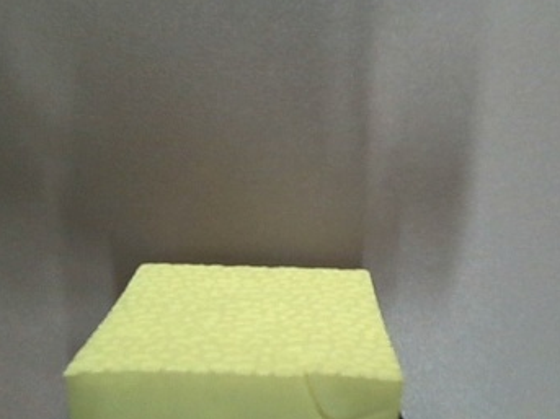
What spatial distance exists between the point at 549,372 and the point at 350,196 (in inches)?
2.97

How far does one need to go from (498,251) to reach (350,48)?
0.221 feet

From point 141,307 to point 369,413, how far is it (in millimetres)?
52

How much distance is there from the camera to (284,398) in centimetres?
10.7

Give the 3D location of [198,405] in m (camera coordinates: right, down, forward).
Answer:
(-0.013, 0.032, 0.107)

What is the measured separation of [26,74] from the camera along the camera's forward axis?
163 millimetres

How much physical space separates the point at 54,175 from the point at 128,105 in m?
0.03

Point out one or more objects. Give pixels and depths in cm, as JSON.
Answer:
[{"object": "yellow block", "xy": [234, 403], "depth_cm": 10.7}]

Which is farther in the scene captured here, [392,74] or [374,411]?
[392,74]

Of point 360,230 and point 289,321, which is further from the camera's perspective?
point 360,230

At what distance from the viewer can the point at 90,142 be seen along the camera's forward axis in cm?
16.6

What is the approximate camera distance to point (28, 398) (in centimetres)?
18.4

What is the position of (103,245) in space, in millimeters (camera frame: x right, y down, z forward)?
(-48, 10, 173)

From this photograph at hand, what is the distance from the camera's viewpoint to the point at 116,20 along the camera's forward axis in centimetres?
15.9

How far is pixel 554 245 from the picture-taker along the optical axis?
0.17 m

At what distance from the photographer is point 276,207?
16.9 cm

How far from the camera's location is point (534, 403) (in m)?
0.18

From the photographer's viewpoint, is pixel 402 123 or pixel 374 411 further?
pixel 402 123
